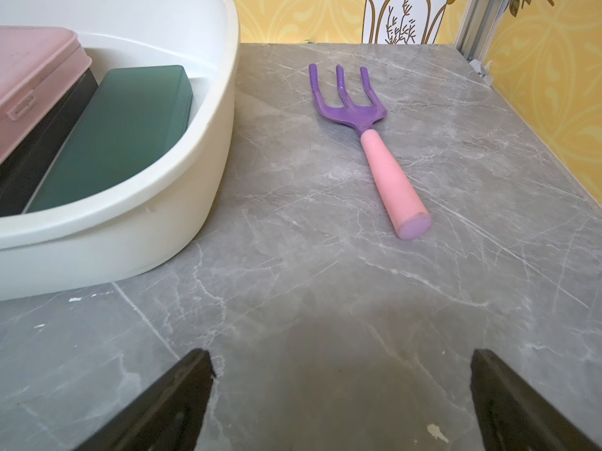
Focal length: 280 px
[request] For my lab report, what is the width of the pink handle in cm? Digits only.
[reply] 2.3
